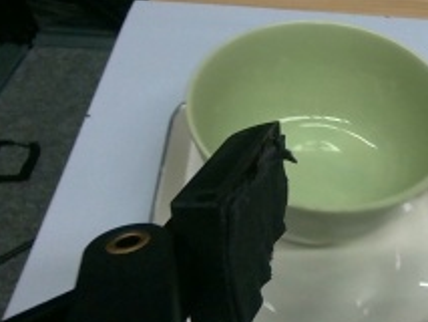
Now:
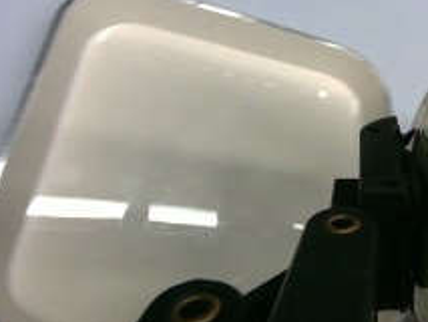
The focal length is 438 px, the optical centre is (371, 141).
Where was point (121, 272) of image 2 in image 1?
hidden
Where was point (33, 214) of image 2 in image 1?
hidden
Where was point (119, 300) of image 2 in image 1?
hidden
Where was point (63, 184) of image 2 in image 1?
hidden
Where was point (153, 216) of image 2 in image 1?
hidden
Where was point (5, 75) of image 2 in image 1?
[146, 173]
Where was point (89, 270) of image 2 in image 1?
hidden
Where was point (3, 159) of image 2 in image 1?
hidden
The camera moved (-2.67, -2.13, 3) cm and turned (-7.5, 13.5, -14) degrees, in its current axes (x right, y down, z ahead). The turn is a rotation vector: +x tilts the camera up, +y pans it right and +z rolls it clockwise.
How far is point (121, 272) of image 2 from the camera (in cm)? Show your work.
Same point in image 1: hidden, so can't triangulate
Depth ≈ 15.1 cm
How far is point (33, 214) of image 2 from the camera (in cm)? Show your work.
Same point in image 1: hidden, so can't triangulate
Depth ≈ 14.7 cm
